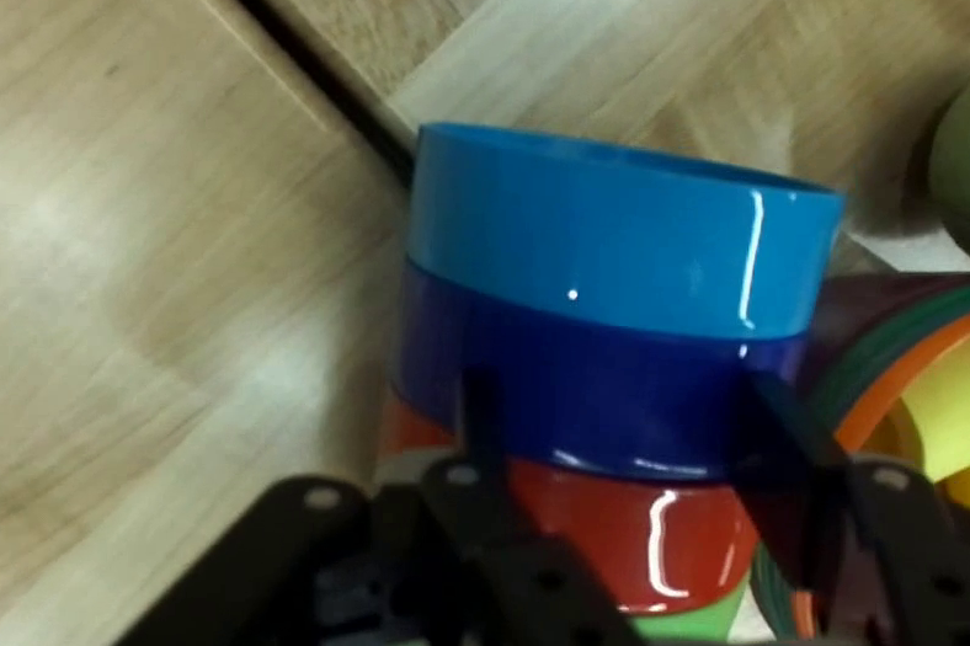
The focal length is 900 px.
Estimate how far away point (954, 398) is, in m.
0.211
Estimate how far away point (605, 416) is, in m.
0.160
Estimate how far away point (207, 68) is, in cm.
20.9
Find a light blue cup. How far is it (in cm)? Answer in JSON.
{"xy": [612, 235], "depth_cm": 15.2}
